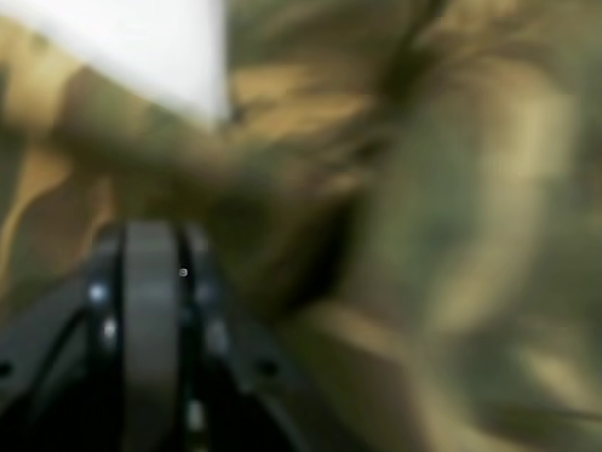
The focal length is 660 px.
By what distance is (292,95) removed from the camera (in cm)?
18.3

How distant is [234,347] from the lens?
8.9cm

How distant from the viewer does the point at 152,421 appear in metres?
0.094

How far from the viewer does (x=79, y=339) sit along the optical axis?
0.088 m

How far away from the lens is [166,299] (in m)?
0.097

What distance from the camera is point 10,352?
0.082 m

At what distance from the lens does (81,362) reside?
0.087m

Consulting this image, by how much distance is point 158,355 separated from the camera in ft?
0.309
